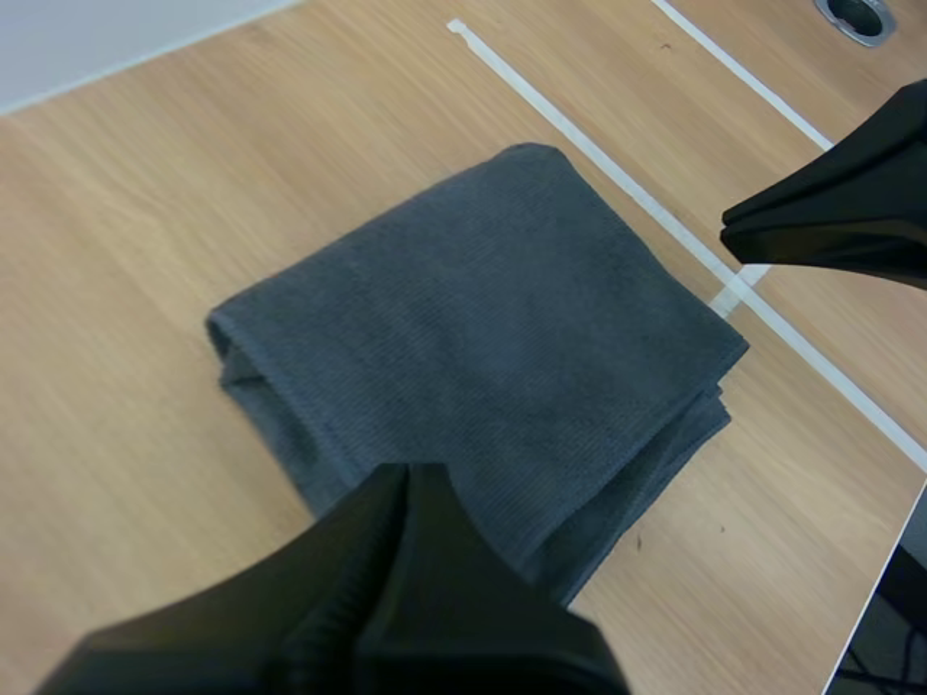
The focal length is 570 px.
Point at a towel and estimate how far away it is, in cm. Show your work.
Location: (478, 320)
Edges: (343, 238), (628, 528)
Size in pixels = sqrt((628 - 343)**2 + (528 - 238)**2) = 407 px
Real size ~ 18.7 cm
Depth = focal length * real size / size in pixels = 570 * 18.7 / 407 = 26.2 cm
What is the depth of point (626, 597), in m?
0.259
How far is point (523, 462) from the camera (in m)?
0.242
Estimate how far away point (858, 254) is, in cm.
19.9
